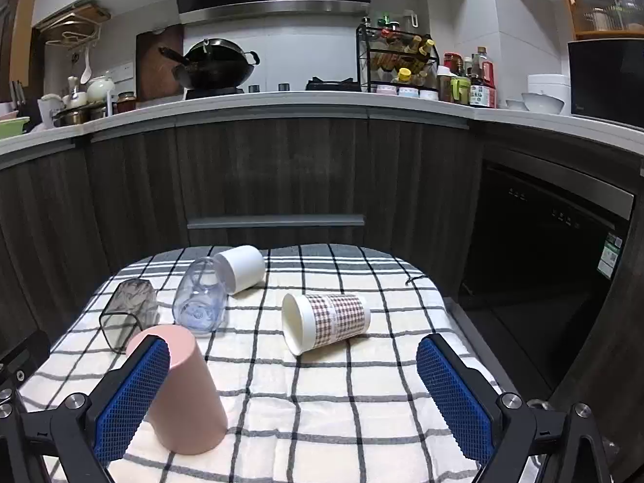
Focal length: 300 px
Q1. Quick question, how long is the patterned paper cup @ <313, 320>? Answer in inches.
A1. It's 4.2in long.

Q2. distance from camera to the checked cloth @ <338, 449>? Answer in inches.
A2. About 8.8in from the camera.

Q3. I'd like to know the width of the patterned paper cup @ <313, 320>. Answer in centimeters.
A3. Somewhere near 5.8cm.

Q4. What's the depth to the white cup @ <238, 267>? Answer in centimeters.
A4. Around 43.9cm.

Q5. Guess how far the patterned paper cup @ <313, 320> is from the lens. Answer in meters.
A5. That's 0.317m.

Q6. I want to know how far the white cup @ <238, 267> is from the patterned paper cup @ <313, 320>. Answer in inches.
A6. About 6.6in.

